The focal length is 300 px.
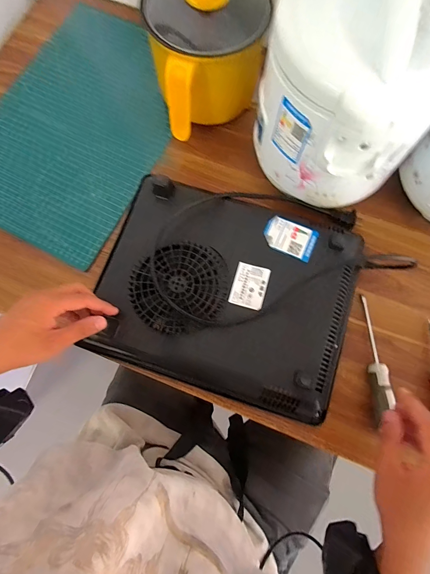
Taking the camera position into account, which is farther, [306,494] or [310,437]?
[306,494]

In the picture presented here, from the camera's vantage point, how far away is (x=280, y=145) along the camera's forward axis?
1.224 ft

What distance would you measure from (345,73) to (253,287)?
8.93 inches

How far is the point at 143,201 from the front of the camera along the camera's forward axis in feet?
1.423

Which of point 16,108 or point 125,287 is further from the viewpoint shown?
point 16,108

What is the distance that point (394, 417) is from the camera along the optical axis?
293 millimetres

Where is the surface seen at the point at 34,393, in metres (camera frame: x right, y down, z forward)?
(-0.669, 0.400, 1.096)

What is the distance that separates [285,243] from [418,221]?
9.72 inches

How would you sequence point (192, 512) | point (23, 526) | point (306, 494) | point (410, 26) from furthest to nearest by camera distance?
1. point (306, 494)
2. point (192, 512)
3. point (410, 26)
4. point (23, 526)

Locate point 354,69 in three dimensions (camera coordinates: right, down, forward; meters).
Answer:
(0.123, -0.190, 0.268)

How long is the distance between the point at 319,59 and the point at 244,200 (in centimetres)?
18.0

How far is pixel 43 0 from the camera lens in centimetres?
61.7

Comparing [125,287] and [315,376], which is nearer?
[315,376]

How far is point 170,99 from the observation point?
0.418m

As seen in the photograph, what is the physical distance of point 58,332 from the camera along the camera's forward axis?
1.065 ft

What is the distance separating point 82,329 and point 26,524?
177mm

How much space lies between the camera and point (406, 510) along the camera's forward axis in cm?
25.6

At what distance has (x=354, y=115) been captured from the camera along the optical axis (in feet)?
0.926

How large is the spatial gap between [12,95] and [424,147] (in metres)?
0.639

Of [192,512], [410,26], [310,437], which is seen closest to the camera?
[410,26]

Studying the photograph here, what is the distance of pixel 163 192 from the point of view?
42.5cm

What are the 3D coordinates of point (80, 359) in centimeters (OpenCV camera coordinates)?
(-50.4, 27.9, 111.5)

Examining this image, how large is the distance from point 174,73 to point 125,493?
0.480 metres
